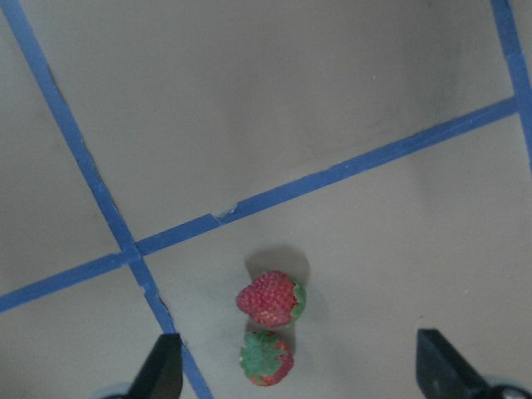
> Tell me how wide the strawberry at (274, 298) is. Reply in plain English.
Best guess: 1.3 inches.
